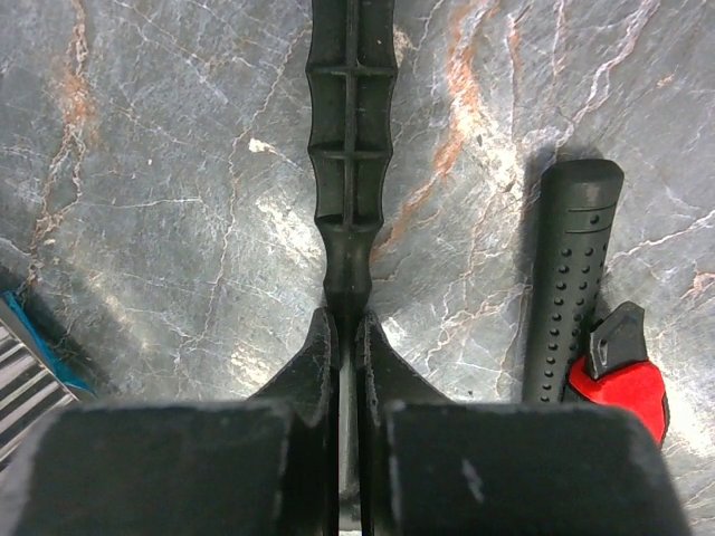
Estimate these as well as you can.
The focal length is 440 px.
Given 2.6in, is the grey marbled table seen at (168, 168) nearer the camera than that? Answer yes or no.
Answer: No.
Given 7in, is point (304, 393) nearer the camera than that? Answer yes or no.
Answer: Yes.
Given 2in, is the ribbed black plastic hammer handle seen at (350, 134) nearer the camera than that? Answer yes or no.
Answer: No.
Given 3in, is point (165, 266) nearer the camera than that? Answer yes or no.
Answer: No.
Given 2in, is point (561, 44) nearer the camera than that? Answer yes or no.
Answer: No.
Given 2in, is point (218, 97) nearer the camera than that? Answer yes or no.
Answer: No.
